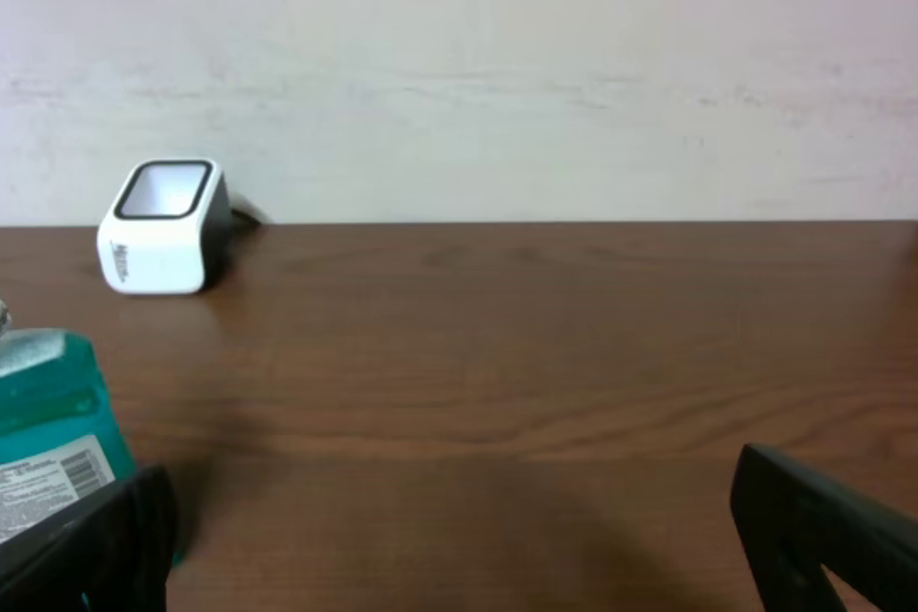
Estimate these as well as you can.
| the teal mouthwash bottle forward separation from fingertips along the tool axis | 8 cm |
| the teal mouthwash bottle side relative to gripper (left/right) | left |
